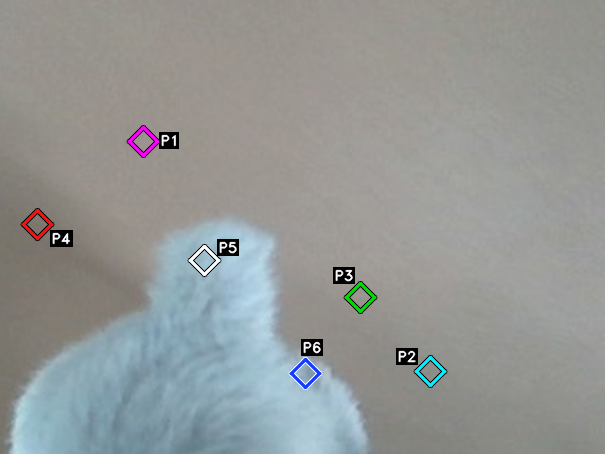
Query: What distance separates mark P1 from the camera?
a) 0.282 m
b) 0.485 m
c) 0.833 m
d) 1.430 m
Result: a
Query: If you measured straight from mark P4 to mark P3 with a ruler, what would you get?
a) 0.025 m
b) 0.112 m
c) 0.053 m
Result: b
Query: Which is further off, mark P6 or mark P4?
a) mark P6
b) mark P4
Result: b
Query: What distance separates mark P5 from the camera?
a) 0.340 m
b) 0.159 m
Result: b
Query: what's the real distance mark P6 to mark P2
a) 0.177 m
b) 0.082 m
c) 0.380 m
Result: a
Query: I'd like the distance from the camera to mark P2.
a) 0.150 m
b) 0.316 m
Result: b
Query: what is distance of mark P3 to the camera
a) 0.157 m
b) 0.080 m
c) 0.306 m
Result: c
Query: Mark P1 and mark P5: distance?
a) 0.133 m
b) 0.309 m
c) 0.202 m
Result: a
